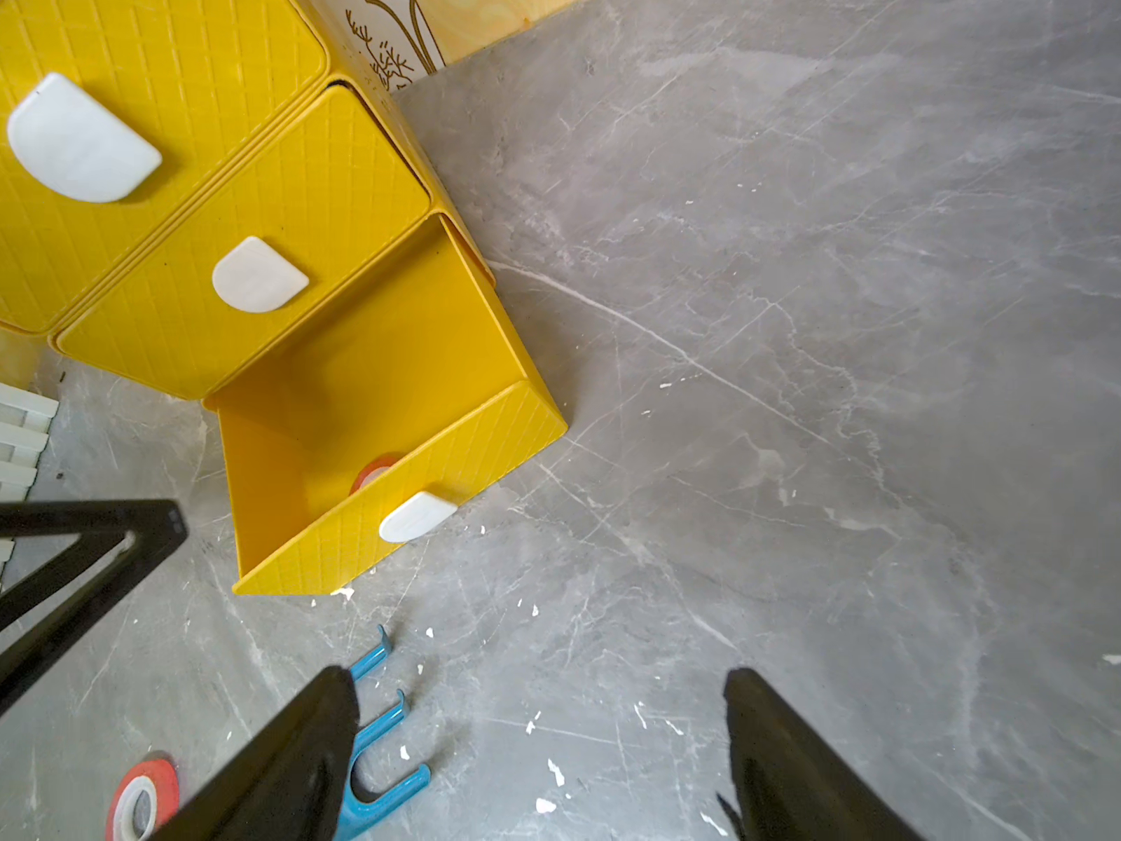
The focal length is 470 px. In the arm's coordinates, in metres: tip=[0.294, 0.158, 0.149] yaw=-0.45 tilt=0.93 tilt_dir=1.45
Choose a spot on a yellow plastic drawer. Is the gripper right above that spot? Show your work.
Yellow plastic drawer: pixel (326, 197)
Going straight down, the gripper lands at: (654, 664)
Gap right in the picture ~ -0.120 m
Gap up in the picture ~ 0.194 m
Picture right, in the arm's axes = (cos(yaw), sin(yaw)) = (cos(-0.45), sin(-0.45)) = (0.900, -0.435)
Picture up, in the arm's axes = (-sin(yaw), cos(yaw)) = (0.435, 0.900)
Move = gap right * picture right + gap up * picture up = -0.120 * (0.900, -0.435) + 0.194 * (0.435, 0.900) = (-0.024, 0.227) m
Target = tip + move = (0.294, 0.158) + (-0.024, 0.227) = (0.270, 0.385) m
Length of the move = sqrt((-0.024)**2 + 0.227**2) = 0.228 m
Lined up (within 0.02 m)? 0.228 >= 0.02, so no
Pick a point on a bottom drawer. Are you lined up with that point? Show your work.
Bottom drawer: pixel (405, 375)
Going straight down, the gripper lands at: (654, 664)
Gap right in the picture ~ -0.154 m
Gap up in the picture ~ 0.164 m
Picture right, in the arm's axes = (cos(yaw), sin(yaw)) = (cos(-0.45), sin(-0.45)) = (0.900, -0.435)
Picture up, in the arm's axes = (-sin(yaw), cos(yaw)) = (0.435, 0.900)
Move = gap right * picture right + gap up * picture up = -0.154 * (0.900, -0.435) + 0.164 * (0.435, 0.900) = (-0.067, 0.215) m
Target = tip + move = (0.294, 0.158) + (-0.067, 0.215) = (0.227, 0.373) m
Length of the move = sqrt((-0.067)**2 + 0.215**2) = 0.225 m
Lined up (within 0.02 m)? 0.225 >= 0.02, so no
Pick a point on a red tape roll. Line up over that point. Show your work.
Red tape roll: pixel (153, 778)
Going straight down, the gripper lands at: (654, 664)
Gap right in the picture ~ -0.320 m
Gap up in the picture ~ -0.070 m
Picture right, in the arm's axes = (cos(yaw), sin(yaw)) = (cos(-0.45), sin(-0.45)) = (0.900, -0.435)
Picture up, in the arm's axes = (-sin(yaw), cos(yaw)) = (0.435, 0.900)
Move = gap right * picture right + gap up * picture up = -0.320 * (0.900, -0.435) + (-0.070) * (0.435, 0.900) = (-0.318, 0.076) m
Target = tip + move = (0.294, 0.158) + (-0.318, 0.076) = (-0.024, 0.234) m
Length of the move = sqrt((-0.318)**2 + 0.076**2) = 0.327 m
Lined up before the move (within 0.02 m)? 0.327 >= 0.02, so no
